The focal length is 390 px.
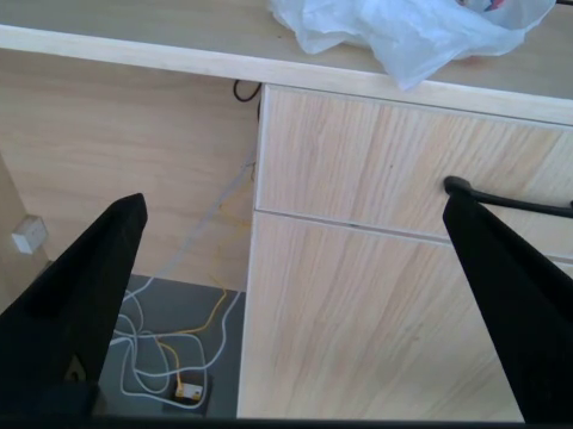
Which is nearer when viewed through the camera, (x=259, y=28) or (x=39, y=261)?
(x=259, y=28)

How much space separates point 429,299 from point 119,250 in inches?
15.62

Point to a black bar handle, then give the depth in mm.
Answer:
(519, 205), 322 mm

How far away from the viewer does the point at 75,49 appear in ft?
0.93

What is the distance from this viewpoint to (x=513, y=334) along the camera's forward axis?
0.10m

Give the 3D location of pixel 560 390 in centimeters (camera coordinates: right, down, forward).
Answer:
(5.5, 3.5, 8.0)

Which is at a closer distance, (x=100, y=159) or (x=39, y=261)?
(x=100, y=159)

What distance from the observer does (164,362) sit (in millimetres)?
1086

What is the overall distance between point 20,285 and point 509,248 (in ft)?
4.58

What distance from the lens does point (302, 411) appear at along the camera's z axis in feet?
2.24

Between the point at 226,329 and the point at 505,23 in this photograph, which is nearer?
the point at 505,23

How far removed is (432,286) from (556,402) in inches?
13.98

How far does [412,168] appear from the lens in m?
0.32

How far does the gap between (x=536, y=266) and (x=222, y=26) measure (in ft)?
1.00

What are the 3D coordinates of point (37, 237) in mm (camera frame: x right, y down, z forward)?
(-765, 72, 1158)

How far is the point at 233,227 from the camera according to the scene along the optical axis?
1089 millimetres

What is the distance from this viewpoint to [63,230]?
3.876 ft

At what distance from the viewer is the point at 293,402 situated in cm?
66.0
